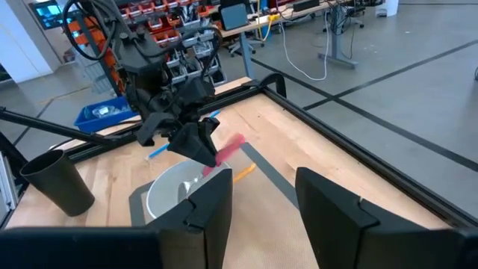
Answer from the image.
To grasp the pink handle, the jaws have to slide left.
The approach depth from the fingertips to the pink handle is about 259 millimetres.
